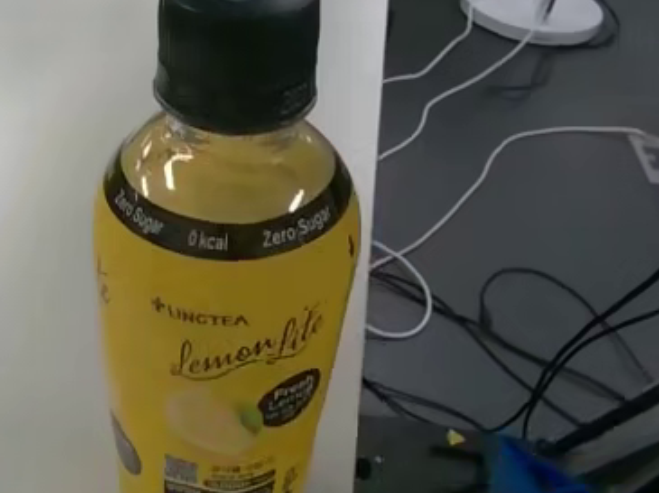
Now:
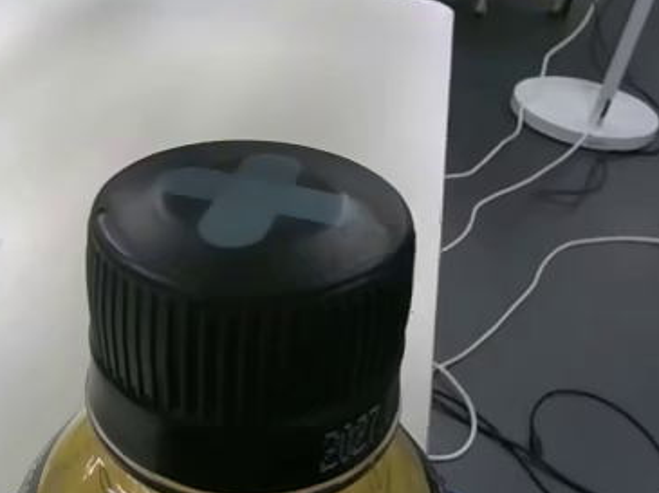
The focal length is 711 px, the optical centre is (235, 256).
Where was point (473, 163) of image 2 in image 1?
[425, 63]
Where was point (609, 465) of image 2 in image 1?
[551, 332]
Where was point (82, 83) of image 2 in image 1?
out of view
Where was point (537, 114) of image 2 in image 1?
[485, 12]
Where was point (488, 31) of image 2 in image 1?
out of view
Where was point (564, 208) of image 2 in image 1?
[511, 103]
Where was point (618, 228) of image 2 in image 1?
[562, 119]
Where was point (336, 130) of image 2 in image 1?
hidden
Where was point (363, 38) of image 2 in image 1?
out of view
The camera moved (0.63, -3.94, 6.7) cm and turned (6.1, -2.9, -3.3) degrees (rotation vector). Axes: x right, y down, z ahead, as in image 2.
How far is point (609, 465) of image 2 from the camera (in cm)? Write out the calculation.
In image 1: (551, 332)
Lens distortion: small
With the camera's turn undone = (551, 332) rotated by (-6.1, 2.9, 3.3) degrees = (594, 433)
Disparity in y = 433 - 465 = -32 px
Pixels from centre = 433 - 256 = 177 px
Depth = (focal length · move down - pixels from centre · move ahead) / disparity = (711 · (-3.94) - 177 · 6.7) / (-32) = (-2801.34 - 1185.9) / (-32) = -3987.24 / (-32) = 124.6 cm
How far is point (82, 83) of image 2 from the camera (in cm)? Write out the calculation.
In image 1: out of view, so can't triangulate
Depth by eye ≈ 59.3 cm
